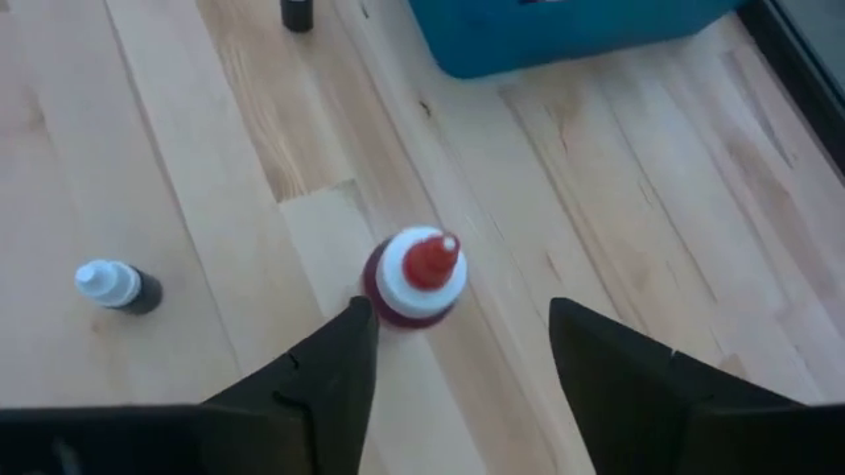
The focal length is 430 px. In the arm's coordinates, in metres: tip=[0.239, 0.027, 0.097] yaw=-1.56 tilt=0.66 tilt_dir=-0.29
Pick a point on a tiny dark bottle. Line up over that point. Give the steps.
Tiny dark bottle: at (122, 288)
Going straight down, the gripper lands at: (393, 334)
Error right in the image ≈ -0.114 m
Error up in the image ≈ 0.014 m
Image right, in the arm's axes = (cos(yaw), sin(yaw)) = (cos(-1.56), sin(-1.56)) = (0.011, -1.000)
Image up, in the arm's axes = (-sin(yaw), cos(yaw)) = (1.000, 0.011)
Move = error right × image right + error up × image up = -0.114 × (0.011, -1.000) + 0.014 × (1.000, 0.011) = (0.013, 0.114) m
Goal = tip + move = (0.239, 0.027) + (0.013, 0.114) = (0.252, 0.141) m
Length of the move = √(0.013² + 0.114²) = 0.115 m
Already lined up (within 0.02 m)? 0.115 ≥ 0.02, so no
